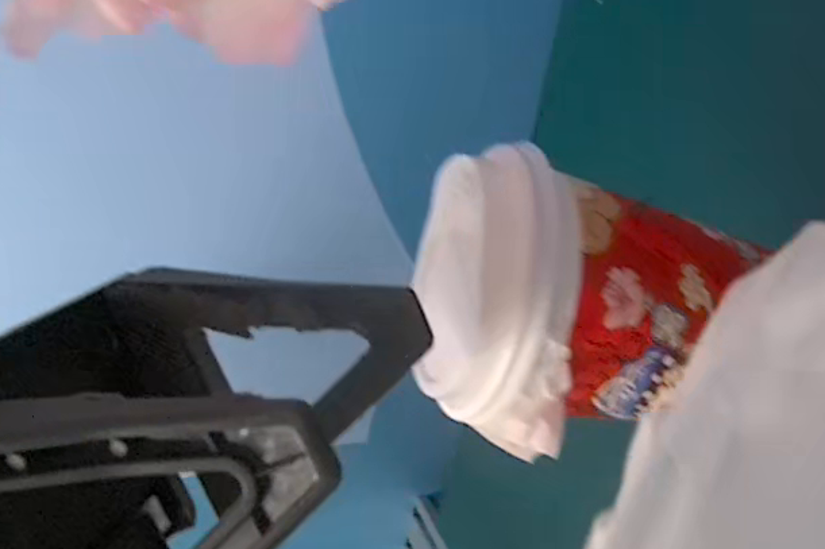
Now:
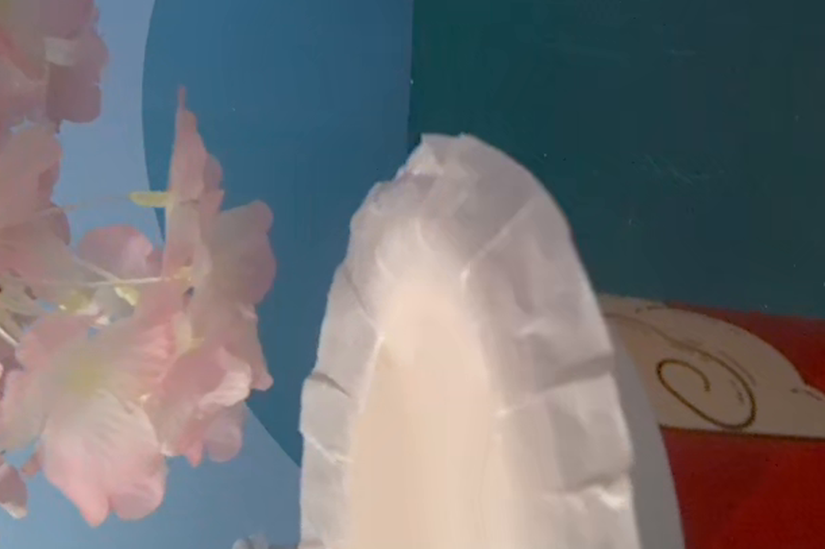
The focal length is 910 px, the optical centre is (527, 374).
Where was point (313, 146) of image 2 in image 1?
out of view
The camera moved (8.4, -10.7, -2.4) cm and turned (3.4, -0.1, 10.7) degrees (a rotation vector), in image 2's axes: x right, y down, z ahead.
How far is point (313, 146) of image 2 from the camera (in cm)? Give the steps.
Same point in image 1: out of view, so can't triangulate
Depth ≈ 72.5 cm
